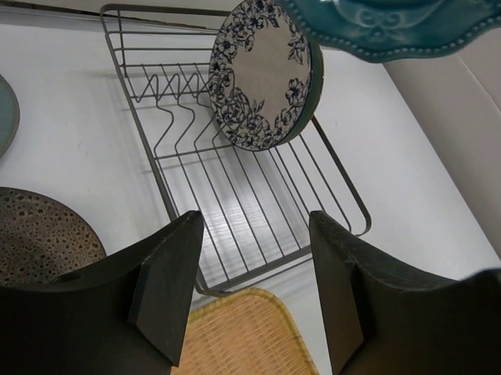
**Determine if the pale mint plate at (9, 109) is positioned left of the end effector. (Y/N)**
Y

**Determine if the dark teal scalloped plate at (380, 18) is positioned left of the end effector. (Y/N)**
N

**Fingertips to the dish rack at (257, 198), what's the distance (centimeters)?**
36.2 centimeters

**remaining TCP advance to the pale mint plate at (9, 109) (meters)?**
0.247 meters

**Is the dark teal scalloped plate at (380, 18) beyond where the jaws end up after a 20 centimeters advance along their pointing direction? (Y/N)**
N

